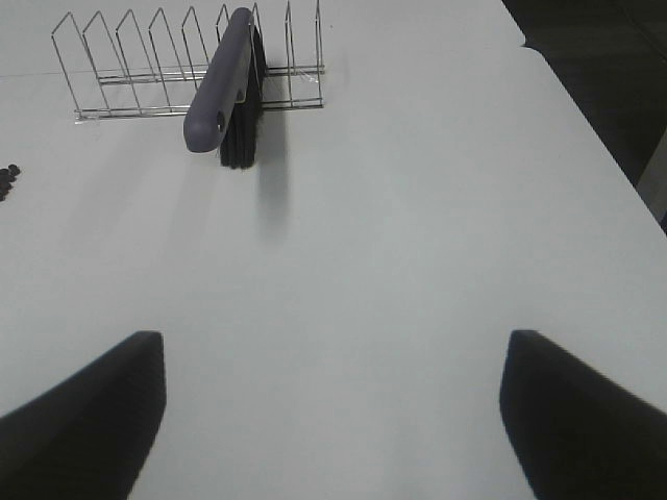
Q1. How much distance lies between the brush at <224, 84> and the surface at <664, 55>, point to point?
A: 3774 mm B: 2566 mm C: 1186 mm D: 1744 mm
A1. B

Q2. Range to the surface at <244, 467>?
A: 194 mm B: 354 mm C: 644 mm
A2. B

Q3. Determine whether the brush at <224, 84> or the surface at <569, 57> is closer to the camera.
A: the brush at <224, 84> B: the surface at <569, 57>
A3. A

